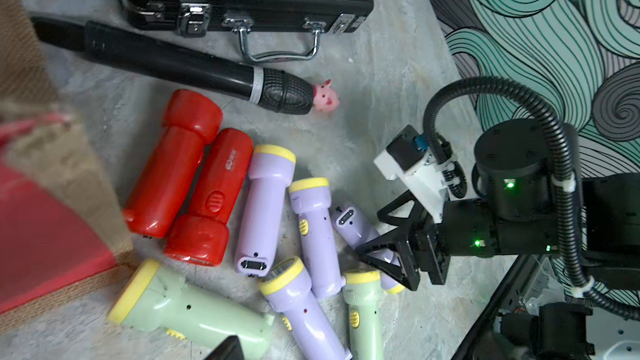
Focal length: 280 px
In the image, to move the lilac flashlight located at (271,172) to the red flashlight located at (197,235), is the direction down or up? down
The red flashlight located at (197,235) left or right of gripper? left
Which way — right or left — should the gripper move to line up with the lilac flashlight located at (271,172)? left
